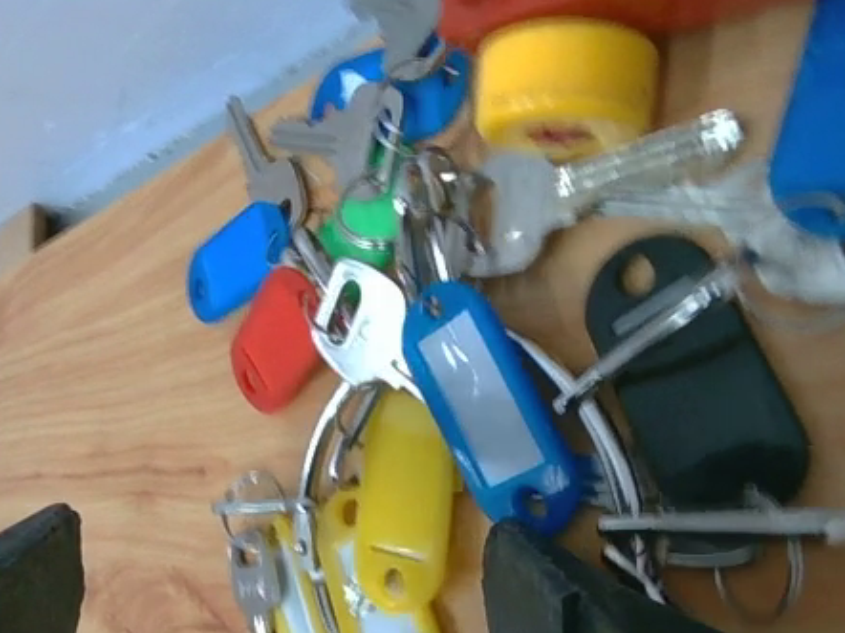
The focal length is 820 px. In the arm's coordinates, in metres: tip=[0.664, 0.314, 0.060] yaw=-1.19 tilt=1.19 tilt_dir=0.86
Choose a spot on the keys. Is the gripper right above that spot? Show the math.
Keys: pixel (478, 419)
Where the gripper would land: (364, 522)
Offset right in the image ≈ 0.029 m
Offset up in the image ≈ 0.018 m
Image right, in the arm's axes = (cos(yaw), sin(yaw)) = (cos(-1.19), sin(-1.19)) = (0.372, -0.928)
Image up, in the arm's axes = (-sin(yaw), cos(yaw)) = (0.928, 0.372)
Move = offset right × image right + offset up × image up = 0.029 × (0.372, -0.928) + 0.018 × (0.928, 0.372) = (0.027, -0.020) m
Goal = tip + move = (0.664, 0.314) + (0.027, -0.020) = (0.691, 0.294) m
Length of the move = √(0.027² + (-0.020)²) = 0.034 m
Lined up (within 0.02 m)? 0.034 ≥ 0.02, so no
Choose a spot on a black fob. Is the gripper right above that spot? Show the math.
Black fob: pixel (698, 391)
Where the gripper would land: (364, 522)
Offset right in the image ≈ 0.064 m
Offset up in the image ≈ 0.020 m
Image right, in the arm's axes = (cos(yaw), sin(yaw)) = (cos(-1.19), sin(-1.19)) = (0.372, -0.928)
Image up, in the arm's axes = (-sin(yaw), cos(yaw)) = (0.928, 0.372)
Move = offset right × image right + offset up × image up = 0.064 × (0.372, -0.928) + 0.020 × (0.928, 0.372) = (0.042, -0.052) m
Goal = tip + move = (0.664, 0.314) + (0.042, -0.052) = (0.706, 0.262) m
Length of the move = √(0.042² + (-0.052)²) = 0.067 m
Lined up (within 0.02 m)? 0.067 ≥ 0.02, so no
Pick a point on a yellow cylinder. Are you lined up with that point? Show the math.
Yellow cylinder: pixel (564, 83)
Where the gripper would land: (364, 522)
Offset right in the image ≈ 0.057 m
Offset up in the image ≈ 0.063 m
Image right, in the arm's axes = (cos(yaw), sin(yaw)) = (cos(-1.19), sin(-1.19)) = (0.372, -0.928)
Image up, in the arm's axes = (-sin(yaw), cos(yaw)) = (0.928, 0.372)
Move = offset right × image right + offset up × image up = 0.057 × (0.372, -0.928) + 0.063 × (0.928, 0.372) = (0.080, -0.029) m
Goal = tip + move = (0.664, 0.314) + (0.080, -0.029) = (0.744, 0.285) m
Length of the move = √(0.080² + (-0.029)²) = 0.085 m
Lined up (within 0.02 m)? 0.085 ≥ 0.02, so no
